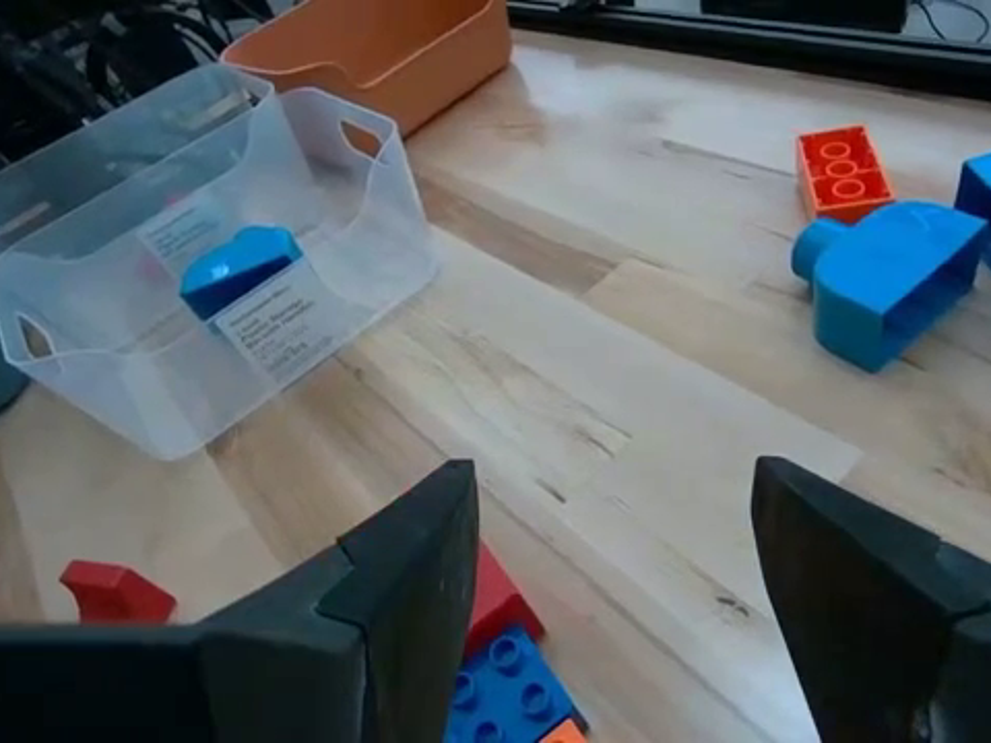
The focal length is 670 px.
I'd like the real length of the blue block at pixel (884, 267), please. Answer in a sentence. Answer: The length of the blue block at pixel (884, 267) is about 6.7 centimetres.
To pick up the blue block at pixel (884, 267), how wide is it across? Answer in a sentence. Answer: For the blue block at pixel (884, 267), the width is 4.7 centimetres.
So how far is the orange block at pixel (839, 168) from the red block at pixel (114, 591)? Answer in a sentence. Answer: distance from the orange block at pixel (839, 168) to the red block at pixel (114, 591) is roughly 34.8 centimetres
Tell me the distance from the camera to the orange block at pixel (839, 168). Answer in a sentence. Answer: In this image, the depth of the orange block at pixel (839, 168) is roughly 31.0 centimetres.
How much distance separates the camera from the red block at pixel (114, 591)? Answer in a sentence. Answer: Relative to the camera, the red block at pixel (114, 591) sits at a depth of 24.2 centimetres.
